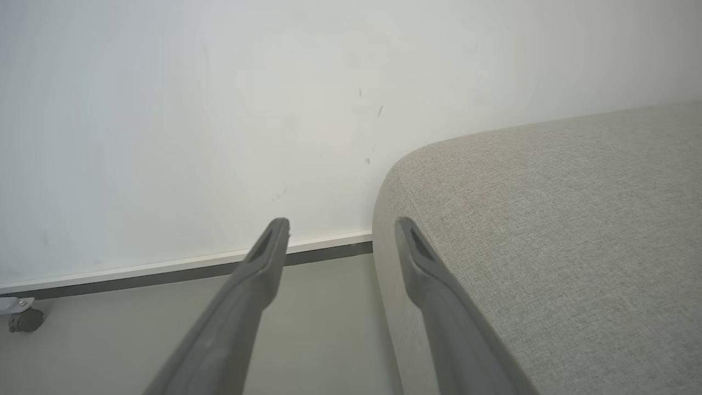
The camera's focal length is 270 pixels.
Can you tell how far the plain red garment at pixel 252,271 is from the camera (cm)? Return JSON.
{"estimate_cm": null}
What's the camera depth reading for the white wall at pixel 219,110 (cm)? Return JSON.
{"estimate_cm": 45.2}
